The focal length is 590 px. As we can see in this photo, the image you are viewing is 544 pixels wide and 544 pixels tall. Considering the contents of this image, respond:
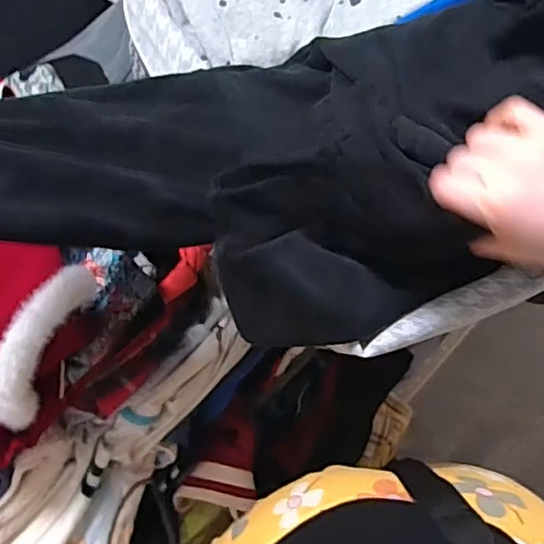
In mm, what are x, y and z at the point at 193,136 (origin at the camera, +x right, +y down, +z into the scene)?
(-61, -109, 458)

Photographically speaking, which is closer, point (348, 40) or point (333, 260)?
point (333, 260)

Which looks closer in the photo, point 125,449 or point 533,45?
point 533,45

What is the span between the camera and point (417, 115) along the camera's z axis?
46.0cm

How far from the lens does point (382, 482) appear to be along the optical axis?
0.492 meters

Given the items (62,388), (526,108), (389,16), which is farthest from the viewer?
(62,388)

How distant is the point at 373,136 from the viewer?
45.5 cm

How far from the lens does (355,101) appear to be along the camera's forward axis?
478 mm

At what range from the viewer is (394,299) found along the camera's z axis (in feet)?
1.486

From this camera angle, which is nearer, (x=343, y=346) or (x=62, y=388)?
(x=343, y=346)

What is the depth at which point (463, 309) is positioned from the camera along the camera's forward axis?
0.456 meters

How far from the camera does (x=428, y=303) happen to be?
0.457 m

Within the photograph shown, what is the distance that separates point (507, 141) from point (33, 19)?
118.7 cm

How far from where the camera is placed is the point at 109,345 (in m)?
0.583

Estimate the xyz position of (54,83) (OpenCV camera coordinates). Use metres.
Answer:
(-0.262, -0.232, 0.710)

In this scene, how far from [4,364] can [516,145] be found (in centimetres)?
42.3

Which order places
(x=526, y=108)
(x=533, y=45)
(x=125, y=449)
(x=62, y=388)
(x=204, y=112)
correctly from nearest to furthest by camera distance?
(x=526, y=108) → (x=533, y=45) → (x=204, y=112) → (x=62, y=388) → (x=125, y=449)

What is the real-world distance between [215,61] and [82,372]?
1.057 feet

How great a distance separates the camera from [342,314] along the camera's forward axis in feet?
1.450

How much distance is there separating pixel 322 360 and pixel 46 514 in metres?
0.364

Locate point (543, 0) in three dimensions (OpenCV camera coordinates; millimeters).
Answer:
(192, -191, 373)

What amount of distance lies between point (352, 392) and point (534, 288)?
0.440 m

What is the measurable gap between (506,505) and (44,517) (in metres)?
0.500
